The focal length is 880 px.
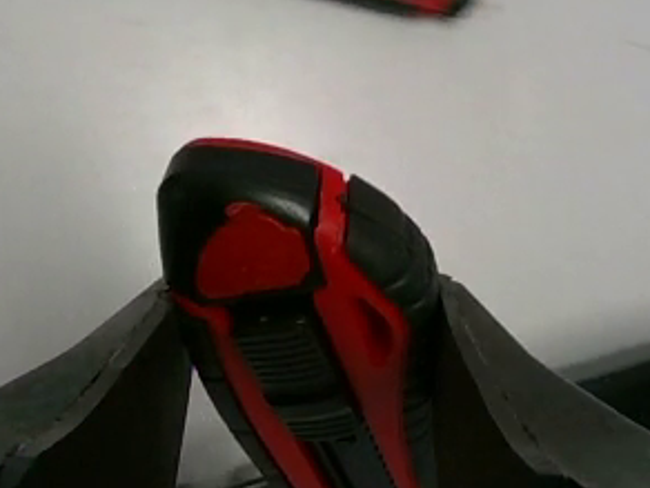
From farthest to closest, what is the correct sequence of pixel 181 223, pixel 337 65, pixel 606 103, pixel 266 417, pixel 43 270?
1. pixel 606 103
2. pixel 337 65
3. pixel 43 270
4. pixel 266 417
5. pixel 181 223

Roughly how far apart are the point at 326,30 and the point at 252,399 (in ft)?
1.004

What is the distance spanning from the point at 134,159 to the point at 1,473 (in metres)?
0.342

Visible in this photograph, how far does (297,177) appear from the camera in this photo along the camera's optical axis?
0.122 meters

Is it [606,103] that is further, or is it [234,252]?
[606,103]

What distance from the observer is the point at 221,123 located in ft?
1.350

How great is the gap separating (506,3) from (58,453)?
1.341 feet

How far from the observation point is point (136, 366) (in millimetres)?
108

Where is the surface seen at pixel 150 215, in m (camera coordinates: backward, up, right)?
(-0.402, 0.014, -0.080)

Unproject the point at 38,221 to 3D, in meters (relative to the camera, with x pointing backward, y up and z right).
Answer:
(-0.392, 0.010, -0.127)

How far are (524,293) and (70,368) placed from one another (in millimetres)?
358

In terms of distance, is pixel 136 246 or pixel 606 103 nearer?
pixel 136 246

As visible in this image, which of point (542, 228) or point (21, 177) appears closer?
point (21, 177)

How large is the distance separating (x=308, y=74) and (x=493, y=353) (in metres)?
0.328

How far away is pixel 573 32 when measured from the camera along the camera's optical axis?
451 mm

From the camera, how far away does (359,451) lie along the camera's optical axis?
15.6 centimetres

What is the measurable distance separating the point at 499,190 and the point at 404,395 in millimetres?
307

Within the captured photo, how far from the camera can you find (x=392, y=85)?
0.430 m

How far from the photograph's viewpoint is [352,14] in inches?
16.83

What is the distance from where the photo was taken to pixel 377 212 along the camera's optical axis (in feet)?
0.419

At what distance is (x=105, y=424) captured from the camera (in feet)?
0.310

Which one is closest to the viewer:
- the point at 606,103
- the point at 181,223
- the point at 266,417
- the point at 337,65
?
the point at 181,223

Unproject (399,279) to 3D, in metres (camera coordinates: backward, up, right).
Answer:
(-0.128, -0.005, 0.011)
